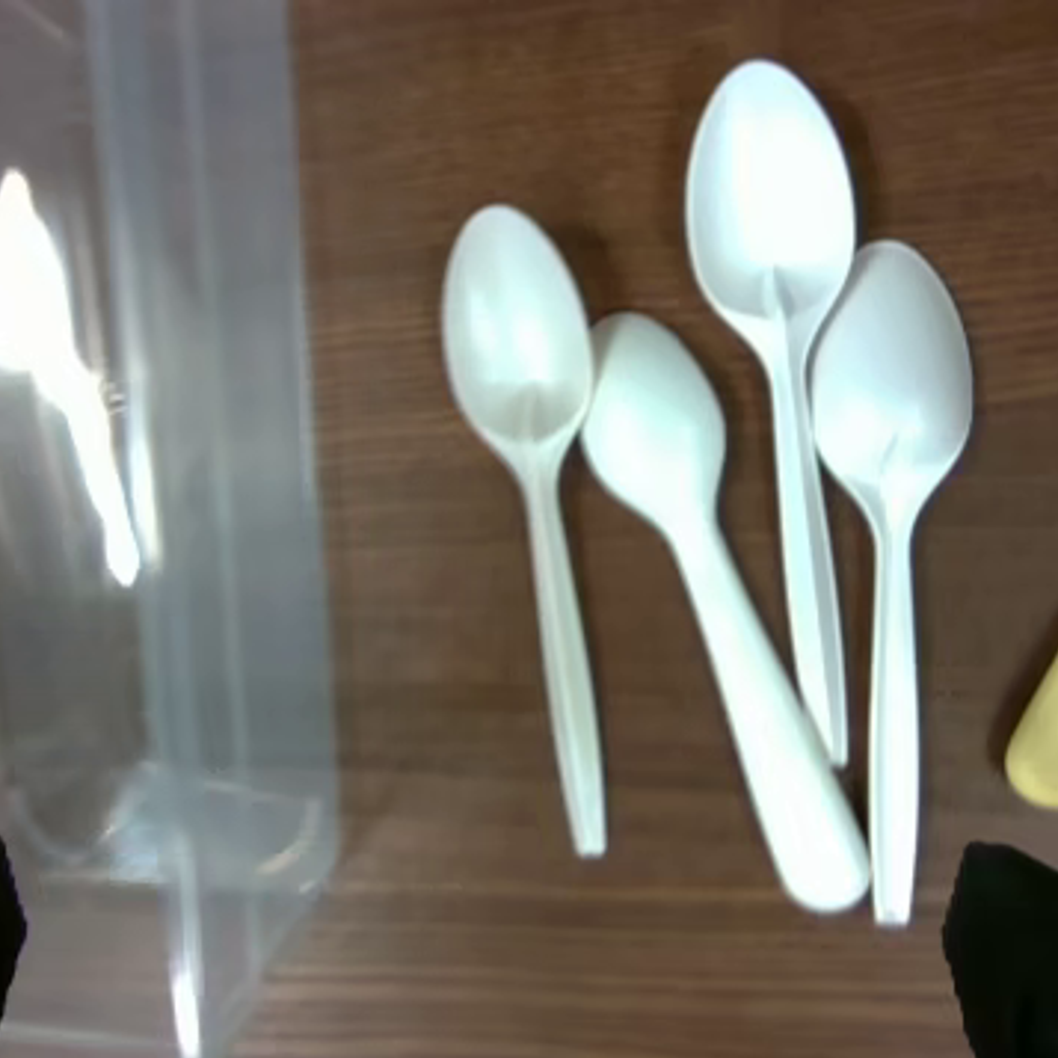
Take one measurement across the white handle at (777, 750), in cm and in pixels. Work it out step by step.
Actual span ≈ 10.4 cm
Edge pixels: (689, 529), (841, 909)
Apparent span = √((841 - 689)² + (909 - 529)²) = 409 px
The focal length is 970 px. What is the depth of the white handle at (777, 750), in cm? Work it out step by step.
Depth = focal length · actual span / apparent span = 970 · 10.4 / 409 = 24.7 cm
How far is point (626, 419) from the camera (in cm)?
23.5
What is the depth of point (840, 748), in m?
0.240
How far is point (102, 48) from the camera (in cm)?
26.1
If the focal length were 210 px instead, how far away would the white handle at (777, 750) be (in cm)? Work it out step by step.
Depth = focal length · actual span / apparent span = 210 · 10.4 / 409 = 5.3 cm
